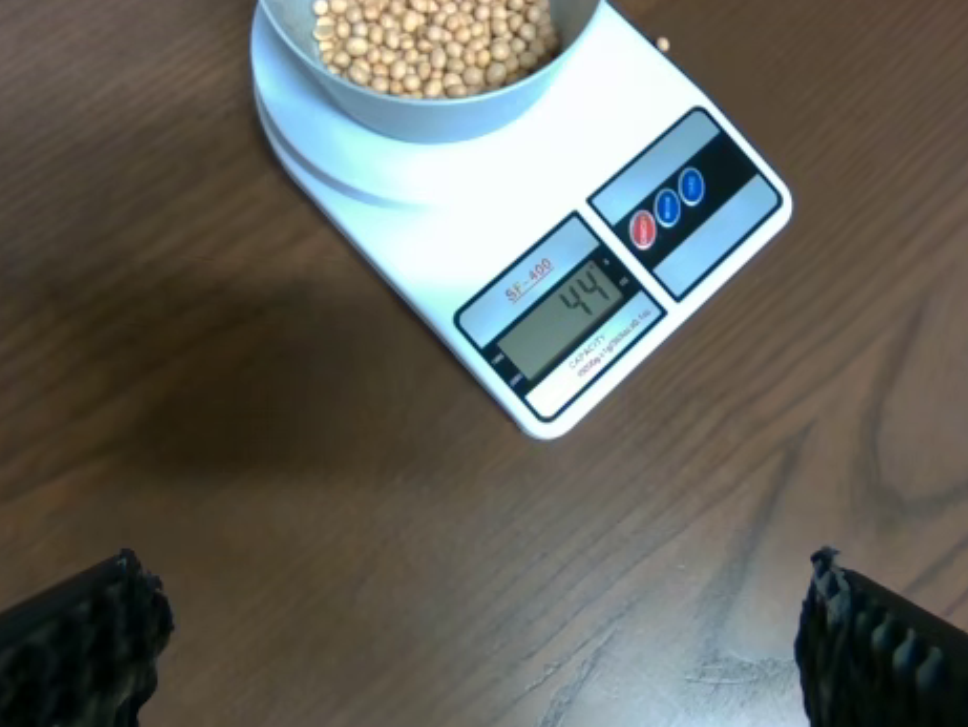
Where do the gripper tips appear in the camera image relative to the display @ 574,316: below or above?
In the camera image, the gripper tips are below the display @ 574,316.

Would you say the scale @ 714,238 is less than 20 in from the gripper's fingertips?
Yes

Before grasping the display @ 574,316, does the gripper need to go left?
No

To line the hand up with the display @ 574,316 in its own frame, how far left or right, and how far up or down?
It's 1.3 in to the right and 1.1 in down.

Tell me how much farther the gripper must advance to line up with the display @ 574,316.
Looks like 7.0 in.

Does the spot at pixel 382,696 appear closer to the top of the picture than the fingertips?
No.

